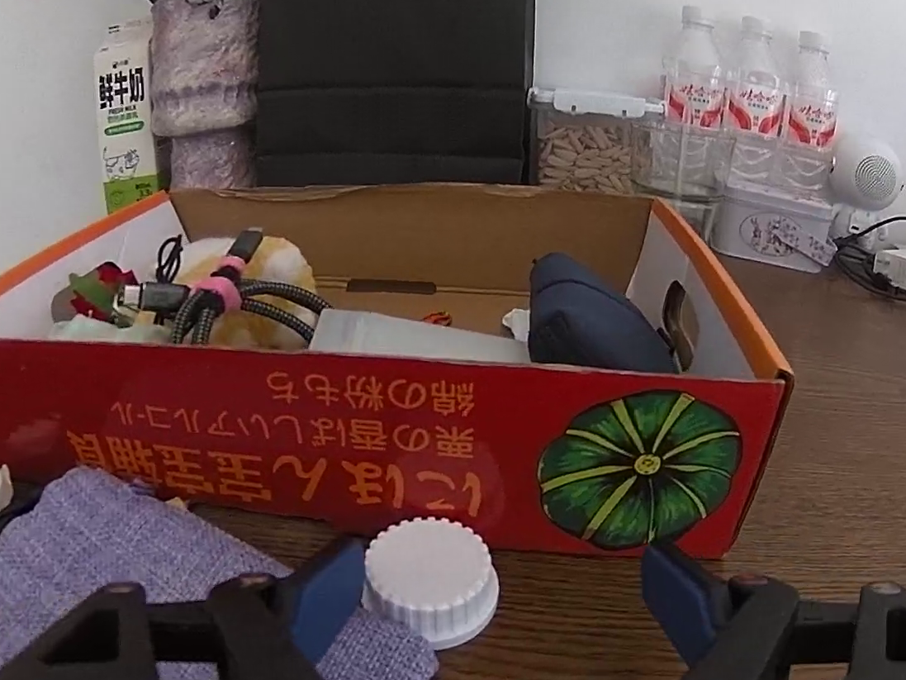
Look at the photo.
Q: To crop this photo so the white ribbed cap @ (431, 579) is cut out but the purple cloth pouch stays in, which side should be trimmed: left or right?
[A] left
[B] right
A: [B] right
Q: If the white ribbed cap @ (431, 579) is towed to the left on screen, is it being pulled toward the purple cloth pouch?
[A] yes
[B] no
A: [A] yes
